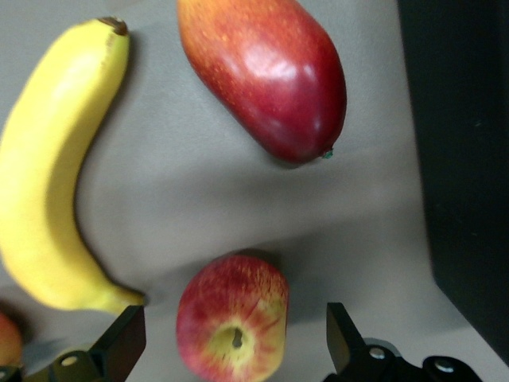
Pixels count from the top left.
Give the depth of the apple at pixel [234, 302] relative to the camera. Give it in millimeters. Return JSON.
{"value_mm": 162}

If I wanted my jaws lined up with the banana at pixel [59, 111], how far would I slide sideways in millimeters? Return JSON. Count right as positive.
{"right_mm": -97}

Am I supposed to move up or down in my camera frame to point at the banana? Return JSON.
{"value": "up"}

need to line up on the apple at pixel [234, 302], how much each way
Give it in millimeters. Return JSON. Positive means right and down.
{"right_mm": -2, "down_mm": -5}

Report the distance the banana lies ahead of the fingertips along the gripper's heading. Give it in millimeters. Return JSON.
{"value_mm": 10}

